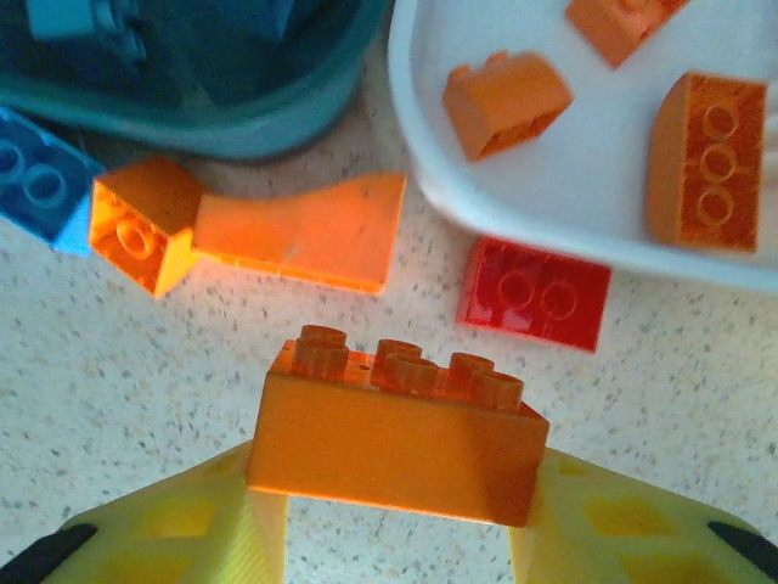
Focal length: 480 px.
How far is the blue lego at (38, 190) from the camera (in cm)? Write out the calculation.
Actual size ≈ 3.1 cm
Edges: (18, 224), (66, 144)
Size in pixels = √((66 - 18)² + (224 - 144)²) = 93 px
Depth = focal length · actual size / size in pixels = 480 · 3.1 / 93 = 16.0 cm
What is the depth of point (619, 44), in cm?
18.3
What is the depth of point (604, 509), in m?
0.07
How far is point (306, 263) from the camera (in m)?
0.15
